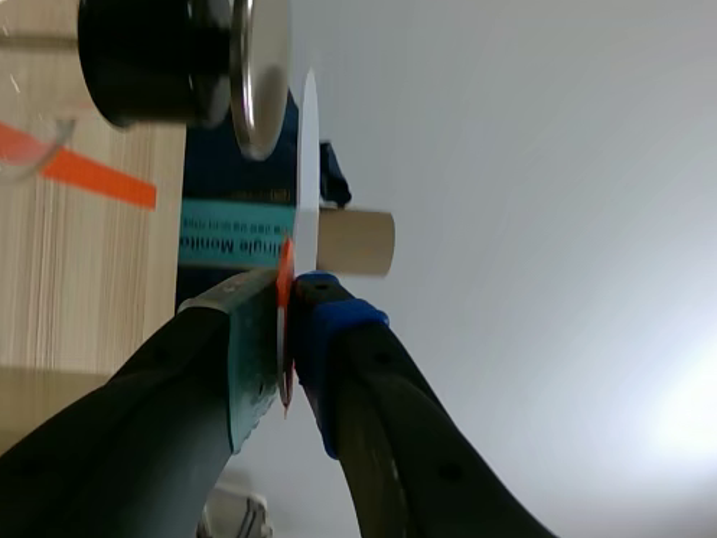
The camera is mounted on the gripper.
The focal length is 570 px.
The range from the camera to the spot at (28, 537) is 52 millimetres.
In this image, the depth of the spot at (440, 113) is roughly 1022 millimetres.
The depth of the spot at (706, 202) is 1093 millimetres.
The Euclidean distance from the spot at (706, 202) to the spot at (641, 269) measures 182 millimetres.
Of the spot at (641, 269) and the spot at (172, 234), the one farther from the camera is the spot at (641, 269).
